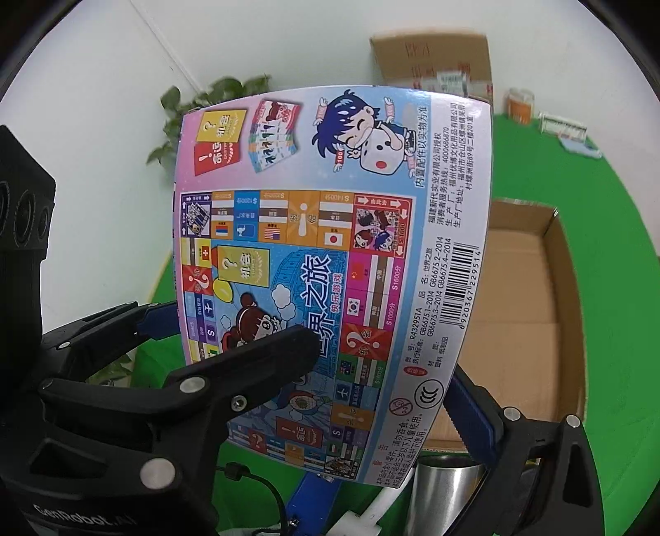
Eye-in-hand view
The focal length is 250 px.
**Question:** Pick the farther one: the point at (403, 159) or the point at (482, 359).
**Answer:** It's the point at (482, 359).

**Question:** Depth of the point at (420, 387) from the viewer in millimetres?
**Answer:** I'd say 89 mm.

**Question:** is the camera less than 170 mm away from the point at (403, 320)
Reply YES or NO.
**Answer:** YES

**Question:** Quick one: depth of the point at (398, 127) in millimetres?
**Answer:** Estimated at 70 mm.

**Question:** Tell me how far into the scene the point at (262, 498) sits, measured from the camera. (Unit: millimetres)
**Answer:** Close to 242 mm.

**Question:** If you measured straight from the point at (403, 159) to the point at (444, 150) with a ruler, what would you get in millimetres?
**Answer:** Close to 15 mm.

